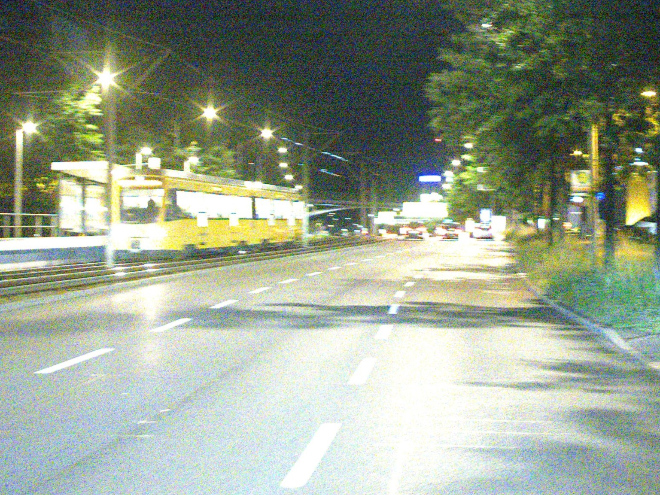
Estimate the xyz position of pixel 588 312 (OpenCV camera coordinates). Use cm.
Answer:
(459, 114, 2624)

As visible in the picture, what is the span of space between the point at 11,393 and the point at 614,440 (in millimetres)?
5437

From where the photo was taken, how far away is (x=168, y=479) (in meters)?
9.09

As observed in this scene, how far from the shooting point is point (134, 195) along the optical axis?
59801 mm

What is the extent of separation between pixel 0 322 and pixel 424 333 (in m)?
6.27

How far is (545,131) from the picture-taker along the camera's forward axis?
57240 mm

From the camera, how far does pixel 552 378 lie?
52.1 feet

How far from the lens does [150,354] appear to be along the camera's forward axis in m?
17.3

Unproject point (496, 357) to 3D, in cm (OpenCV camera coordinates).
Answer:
(207, 136, 1834)

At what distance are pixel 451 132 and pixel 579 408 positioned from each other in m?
43.2

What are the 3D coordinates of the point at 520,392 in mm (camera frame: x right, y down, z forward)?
(1837, 1391, 14239)

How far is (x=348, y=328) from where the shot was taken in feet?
75.3

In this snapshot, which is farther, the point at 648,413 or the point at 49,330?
the point at 49,330

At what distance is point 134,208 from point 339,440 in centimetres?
4960

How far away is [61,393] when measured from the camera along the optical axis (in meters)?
13.3

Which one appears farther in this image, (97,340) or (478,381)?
(97,340)

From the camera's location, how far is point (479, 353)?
1888 cm

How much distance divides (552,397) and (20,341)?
296 inches

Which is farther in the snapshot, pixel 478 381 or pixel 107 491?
pixel 478 381

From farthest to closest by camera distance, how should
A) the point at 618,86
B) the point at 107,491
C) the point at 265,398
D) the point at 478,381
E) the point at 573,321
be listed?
1. the point at 618,86
2. the point at 573,321
3. the point at 478,381
4. the point at 265,398
5. the point at 107,491

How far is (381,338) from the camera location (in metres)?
20.8

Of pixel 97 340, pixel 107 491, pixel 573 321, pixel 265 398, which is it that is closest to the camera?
pixel 107 491

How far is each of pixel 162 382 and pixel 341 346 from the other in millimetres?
4940
